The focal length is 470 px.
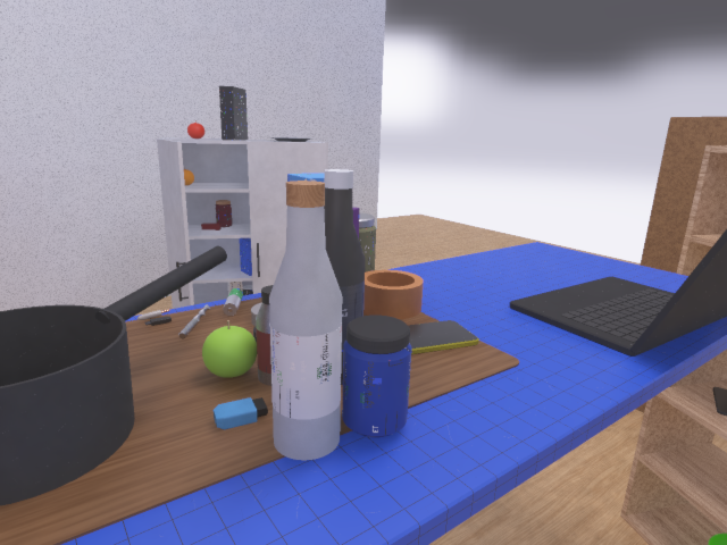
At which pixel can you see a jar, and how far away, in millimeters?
[376,375], 409 millimeters

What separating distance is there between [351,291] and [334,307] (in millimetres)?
120

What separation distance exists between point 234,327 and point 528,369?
35.5 cm

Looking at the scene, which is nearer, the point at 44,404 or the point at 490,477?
the point at 44,404

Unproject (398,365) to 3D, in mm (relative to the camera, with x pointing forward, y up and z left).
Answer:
(412, -81, -30)

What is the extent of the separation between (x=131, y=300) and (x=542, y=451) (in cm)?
42.7

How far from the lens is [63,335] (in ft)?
1.561

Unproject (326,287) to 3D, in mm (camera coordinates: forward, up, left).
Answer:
(370, -12, 29)

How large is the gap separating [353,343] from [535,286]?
0.587 m

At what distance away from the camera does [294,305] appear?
362 millimetres

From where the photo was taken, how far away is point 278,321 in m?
0.372

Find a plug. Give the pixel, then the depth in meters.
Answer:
(239, 412), 0.441 meters

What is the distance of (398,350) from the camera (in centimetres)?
41.1

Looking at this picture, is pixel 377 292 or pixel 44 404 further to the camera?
pixel 377 292

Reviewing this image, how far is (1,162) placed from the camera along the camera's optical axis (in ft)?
7.515

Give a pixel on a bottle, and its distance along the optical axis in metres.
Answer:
(306, 333), 0.368 metres

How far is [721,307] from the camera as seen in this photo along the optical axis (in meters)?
0.705

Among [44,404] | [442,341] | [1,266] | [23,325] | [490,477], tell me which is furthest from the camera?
[1,266]

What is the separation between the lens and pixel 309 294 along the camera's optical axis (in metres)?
0.363

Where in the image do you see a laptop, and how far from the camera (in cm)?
(635, 305), 77.1 cm

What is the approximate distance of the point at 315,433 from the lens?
0.396 metres
